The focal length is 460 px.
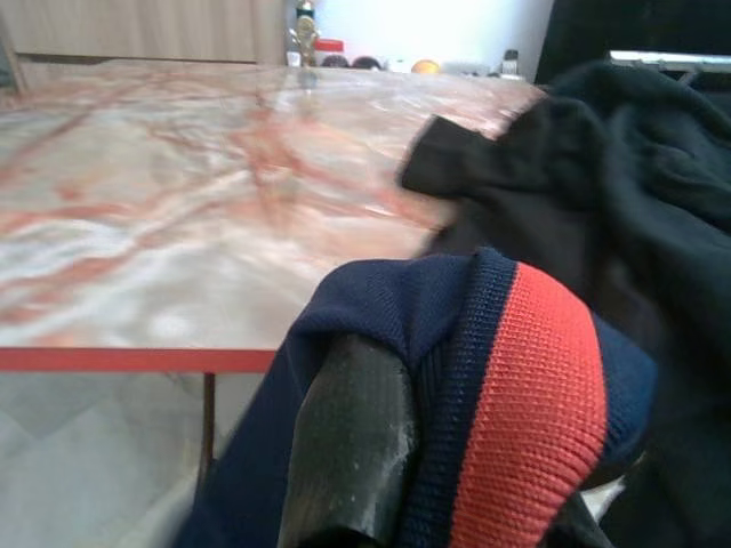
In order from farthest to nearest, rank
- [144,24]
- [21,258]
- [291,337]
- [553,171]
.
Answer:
1. [144,24]
2. [553,171]
3. [21,258]
4. [291,337]

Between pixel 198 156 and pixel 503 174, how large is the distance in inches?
10.20

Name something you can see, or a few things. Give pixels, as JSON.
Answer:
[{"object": "red ribbed band", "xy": [525, 400]}]

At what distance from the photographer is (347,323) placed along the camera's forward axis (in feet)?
0.245

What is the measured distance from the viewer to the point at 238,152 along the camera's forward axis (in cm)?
41.6

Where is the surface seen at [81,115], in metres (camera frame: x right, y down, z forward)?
(-0.314, -0.178, 0.497)

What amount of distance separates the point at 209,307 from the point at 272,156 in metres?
0.229

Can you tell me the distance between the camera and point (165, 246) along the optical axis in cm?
26.6

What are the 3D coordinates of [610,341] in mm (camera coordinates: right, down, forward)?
(35, 9, 67)

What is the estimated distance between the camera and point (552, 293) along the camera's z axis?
6.9 cm

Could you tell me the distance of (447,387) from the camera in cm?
6.2

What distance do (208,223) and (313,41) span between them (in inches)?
51.29

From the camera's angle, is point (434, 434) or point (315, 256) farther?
point (315, 256)

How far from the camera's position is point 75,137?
43.2 centimetres

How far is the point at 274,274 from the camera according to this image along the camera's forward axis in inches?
9.66

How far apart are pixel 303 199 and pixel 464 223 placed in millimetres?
118

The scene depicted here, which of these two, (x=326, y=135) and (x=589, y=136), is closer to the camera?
(x=589, y=136)

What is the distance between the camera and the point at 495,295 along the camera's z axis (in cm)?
6.7
